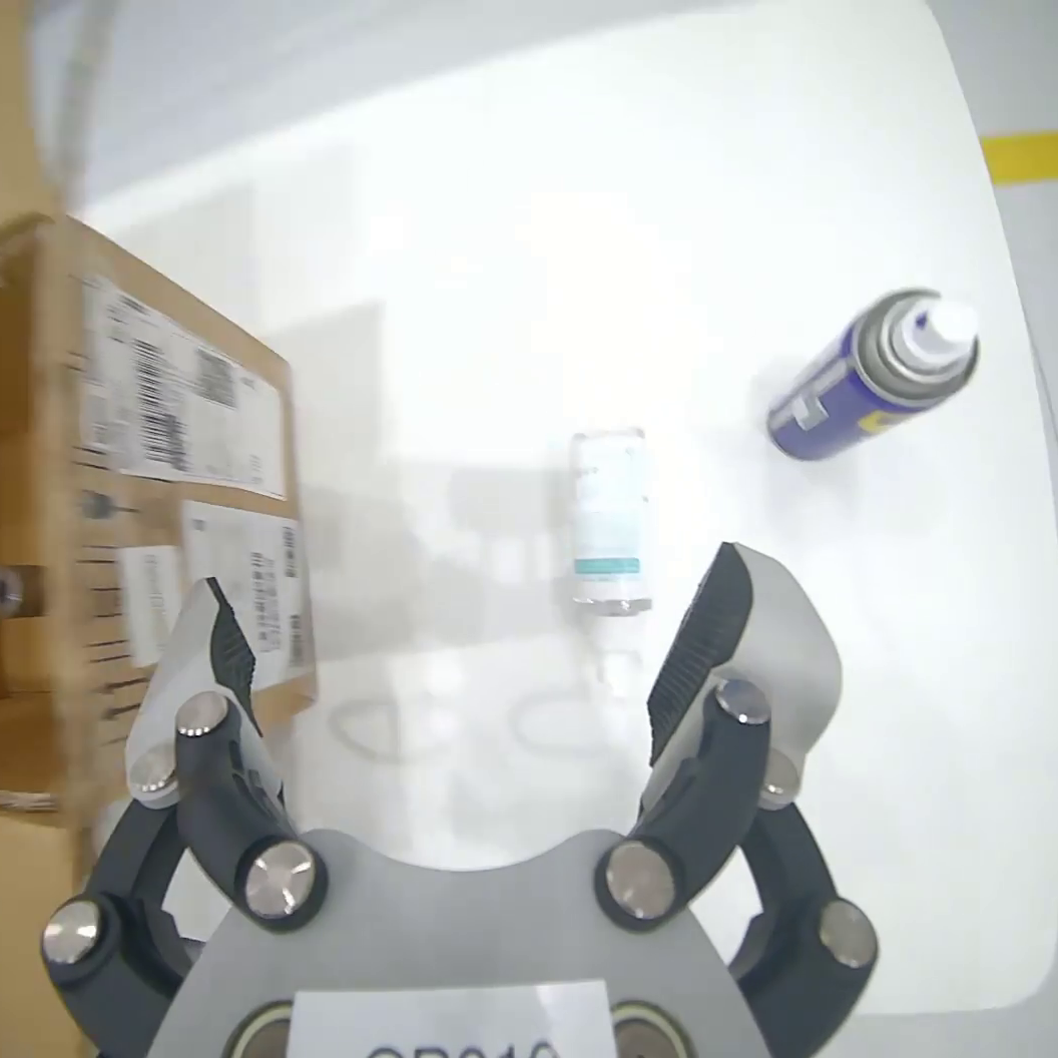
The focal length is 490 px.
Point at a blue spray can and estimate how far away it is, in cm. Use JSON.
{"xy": [872, 389], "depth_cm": 16.9}
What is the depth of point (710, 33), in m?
0.276
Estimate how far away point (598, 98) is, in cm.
29.1
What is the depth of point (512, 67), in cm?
30.5
